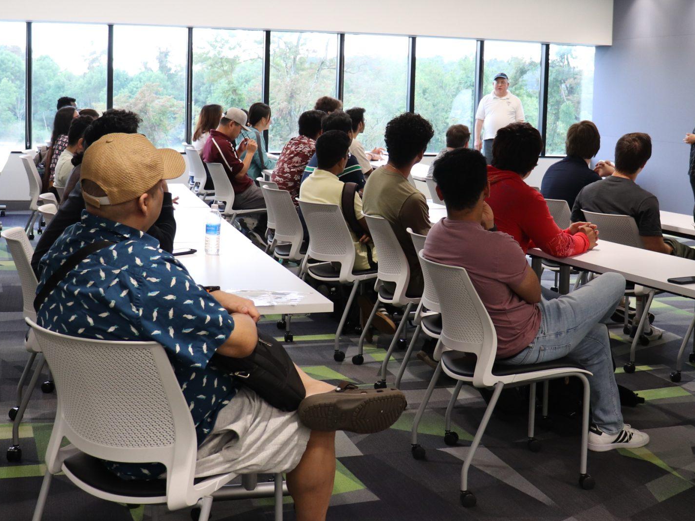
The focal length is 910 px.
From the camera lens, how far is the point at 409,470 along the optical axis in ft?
11.9

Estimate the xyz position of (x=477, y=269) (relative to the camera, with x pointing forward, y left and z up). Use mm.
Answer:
(3359, -481, -32)

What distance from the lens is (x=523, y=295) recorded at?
3353 mm

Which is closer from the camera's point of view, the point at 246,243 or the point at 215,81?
the point at 246,243

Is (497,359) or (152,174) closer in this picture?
(152,174)

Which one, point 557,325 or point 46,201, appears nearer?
point 557,325

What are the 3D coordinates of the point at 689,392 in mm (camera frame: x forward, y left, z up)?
(4672, -1769, -684)

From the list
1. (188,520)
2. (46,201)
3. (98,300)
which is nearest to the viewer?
(98,300)

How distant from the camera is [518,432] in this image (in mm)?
4061

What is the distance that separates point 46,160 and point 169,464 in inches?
226

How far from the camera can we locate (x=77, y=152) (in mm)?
5385

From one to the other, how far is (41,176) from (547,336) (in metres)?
6.01

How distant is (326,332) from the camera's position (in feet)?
19.4

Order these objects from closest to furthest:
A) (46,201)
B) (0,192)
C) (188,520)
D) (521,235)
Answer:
(188,520)
(521,235)
(46,201)
(0,192)

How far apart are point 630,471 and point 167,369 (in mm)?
2206

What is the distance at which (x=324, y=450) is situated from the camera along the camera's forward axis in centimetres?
264

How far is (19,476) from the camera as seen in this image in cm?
352

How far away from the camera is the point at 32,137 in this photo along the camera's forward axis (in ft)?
38.7

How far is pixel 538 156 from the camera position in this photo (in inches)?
159

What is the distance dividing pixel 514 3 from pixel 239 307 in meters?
10.8

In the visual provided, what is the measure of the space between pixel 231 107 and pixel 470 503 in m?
8.79

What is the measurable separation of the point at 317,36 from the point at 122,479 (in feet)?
34.0

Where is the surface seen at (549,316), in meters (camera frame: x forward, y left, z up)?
(3.46, -0.77, -0.21)
